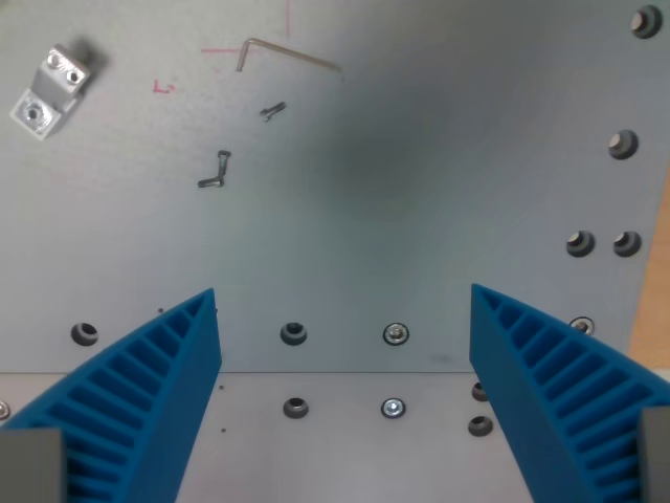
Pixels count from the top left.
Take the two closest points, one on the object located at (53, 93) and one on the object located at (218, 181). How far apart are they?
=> approximately 0.077 m
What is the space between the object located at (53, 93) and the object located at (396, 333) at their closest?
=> approximately 0.234 m
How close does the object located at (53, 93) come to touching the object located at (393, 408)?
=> approximately 0.276 m
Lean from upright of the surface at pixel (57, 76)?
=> approximately 80 deg
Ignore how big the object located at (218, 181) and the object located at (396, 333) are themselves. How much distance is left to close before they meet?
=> approximately 0.145 m
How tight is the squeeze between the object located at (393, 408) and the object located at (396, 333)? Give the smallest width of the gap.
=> approximately 0.045 m
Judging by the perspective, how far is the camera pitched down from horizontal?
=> approximately 69 deg
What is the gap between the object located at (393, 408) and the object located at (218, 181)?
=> approximately 0.191 m
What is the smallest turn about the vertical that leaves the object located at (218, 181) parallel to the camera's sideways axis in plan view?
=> approximately 54 deg
